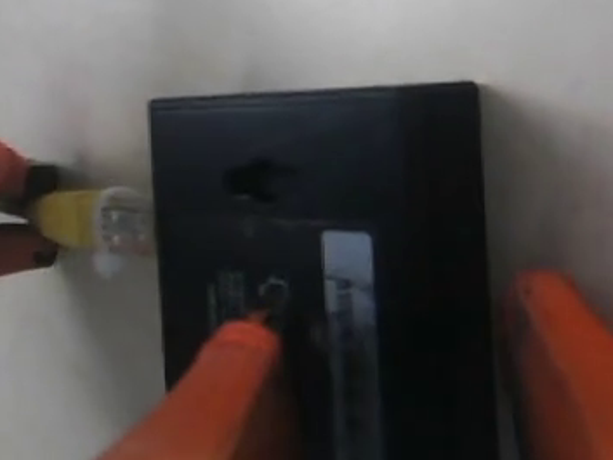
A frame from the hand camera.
[request] Give me the depth of the spot at (330, 59). Report lengths in millimetres. No need to be exact. Number only.
[reply] 156
[request] depth of the box at (369, 177)
Report lengths in millimetres. No need to be exact. Number only.
[reply] 125
[request] Determine the distance from the box at (369, 177) to the spot at (198, 302). Report lengths in millimetres. No need to be exact. Number only.
[reply] 43
[request] What is the true 3D distance from the spot at (183, 254) to the spot at (596, 28)? Report lengths in millimetres. No need to be exact. Number only.
[reply] 79
[request] Of the spot at (198, 302) and the spot at (4, 129), which one is farther from the camera?
[reply] spot at (4, 129)
[request] Quick sanity check: the spot at (596, 28) more than 94 mm out from the camera?
[reply] yes
[request] how far away is the spot at (37, 266) from the camera in this shot
Report lengths in millimetres. No need to be exact. Number only.
[reply] 208
